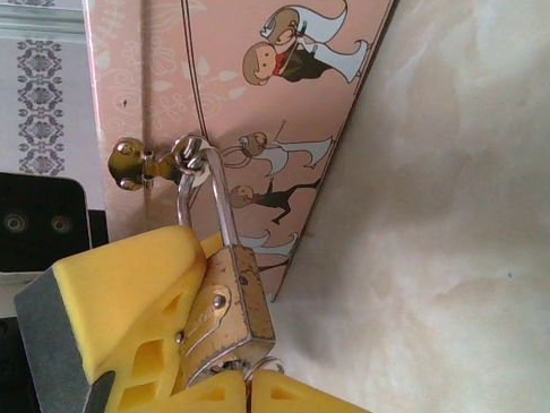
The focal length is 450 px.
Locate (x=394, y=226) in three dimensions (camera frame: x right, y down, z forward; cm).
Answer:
(3.7, 0.6, 14.2)

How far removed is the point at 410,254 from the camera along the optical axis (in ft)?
0.443

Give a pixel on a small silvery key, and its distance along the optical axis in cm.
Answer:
(250, 371), 8.7 cm

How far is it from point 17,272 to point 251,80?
11.1cm

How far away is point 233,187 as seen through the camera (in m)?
0.166

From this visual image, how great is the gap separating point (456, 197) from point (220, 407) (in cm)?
8.0

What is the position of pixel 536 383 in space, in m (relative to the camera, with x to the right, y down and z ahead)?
(0.055, 0.037, 0.095)

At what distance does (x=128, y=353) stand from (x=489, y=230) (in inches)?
3.50

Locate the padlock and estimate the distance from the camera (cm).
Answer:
(232, 312), 10.1 cm

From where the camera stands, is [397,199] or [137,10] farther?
[397,199]

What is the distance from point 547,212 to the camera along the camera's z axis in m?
0.093

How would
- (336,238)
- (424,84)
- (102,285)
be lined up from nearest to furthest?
(102,285)
(424,84)
(336,238)

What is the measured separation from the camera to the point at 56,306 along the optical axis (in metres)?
0.110

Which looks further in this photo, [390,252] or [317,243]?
[317,243]

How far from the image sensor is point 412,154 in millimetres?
133

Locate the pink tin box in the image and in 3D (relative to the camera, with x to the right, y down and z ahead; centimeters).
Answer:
[220, 41], at (-1.5, -4.5, 12.2)

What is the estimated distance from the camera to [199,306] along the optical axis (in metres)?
0.109

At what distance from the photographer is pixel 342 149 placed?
0.172 m

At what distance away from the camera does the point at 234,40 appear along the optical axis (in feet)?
0.406

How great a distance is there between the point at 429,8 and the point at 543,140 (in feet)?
0.172
